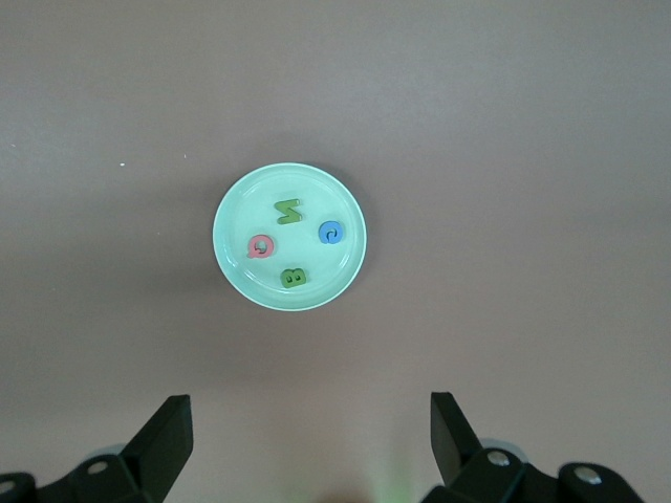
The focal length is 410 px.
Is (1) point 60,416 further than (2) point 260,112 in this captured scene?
Yes

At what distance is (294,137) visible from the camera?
1.685ft

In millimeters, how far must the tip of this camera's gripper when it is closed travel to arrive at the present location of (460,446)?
68

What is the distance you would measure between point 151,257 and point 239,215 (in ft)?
0.45

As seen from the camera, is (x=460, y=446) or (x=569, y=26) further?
(x=569, y=26)

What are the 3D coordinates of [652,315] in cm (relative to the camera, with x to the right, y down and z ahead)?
(46.9, 9.4, 59.8)

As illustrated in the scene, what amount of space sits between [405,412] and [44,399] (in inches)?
21.66

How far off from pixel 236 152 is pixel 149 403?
404 mm

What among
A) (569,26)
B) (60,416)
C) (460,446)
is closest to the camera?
(460,446)

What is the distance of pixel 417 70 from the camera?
1.626 ft

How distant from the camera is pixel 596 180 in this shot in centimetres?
53.9

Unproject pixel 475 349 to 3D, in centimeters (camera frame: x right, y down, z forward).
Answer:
(20.6, 14.4, 60.5)

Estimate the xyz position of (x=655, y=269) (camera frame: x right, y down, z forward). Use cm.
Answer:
(45.7, 2.4, 57.7)

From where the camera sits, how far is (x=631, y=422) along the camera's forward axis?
65.1cm

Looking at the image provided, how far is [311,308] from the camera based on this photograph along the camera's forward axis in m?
0.58

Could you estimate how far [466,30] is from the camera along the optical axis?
1.589ft

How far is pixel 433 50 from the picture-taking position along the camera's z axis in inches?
19.28

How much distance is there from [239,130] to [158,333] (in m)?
0.31

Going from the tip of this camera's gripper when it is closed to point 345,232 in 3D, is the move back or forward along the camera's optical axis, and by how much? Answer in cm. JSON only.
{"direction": "forward", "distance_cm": 37.8}

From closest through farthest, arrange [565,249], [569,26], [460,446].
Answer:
[460,446] < [569,26] < [565,249]

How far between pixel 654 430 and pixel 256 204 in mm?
727

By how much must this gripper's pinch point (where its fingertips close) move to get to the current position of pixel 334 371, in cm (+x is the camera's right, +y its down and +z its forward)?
(0.6, 11.8, 44.4)

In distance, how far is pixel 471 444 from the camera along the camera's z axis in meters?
0.11

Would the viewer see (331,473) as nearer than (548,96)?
No

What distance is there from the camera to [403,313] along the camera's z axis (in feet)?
1.92

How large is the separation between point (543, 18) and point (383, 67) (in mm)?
200

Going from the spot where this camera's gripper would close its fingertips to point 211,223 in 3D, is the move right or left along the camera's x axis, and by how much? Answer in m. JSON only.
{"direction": "left", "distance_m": 0.158}
